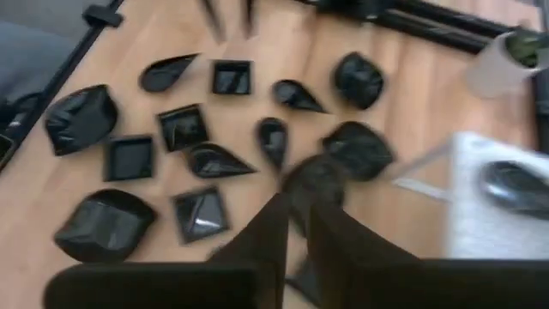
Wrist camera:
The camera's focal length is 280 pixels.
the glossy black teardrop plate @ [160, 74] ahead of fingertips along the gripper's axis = 12.9 inches
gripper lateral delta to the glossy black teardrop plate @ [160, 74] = left by 6.9 inches
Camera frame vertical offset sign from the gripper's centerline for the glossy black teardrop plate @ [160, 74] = up
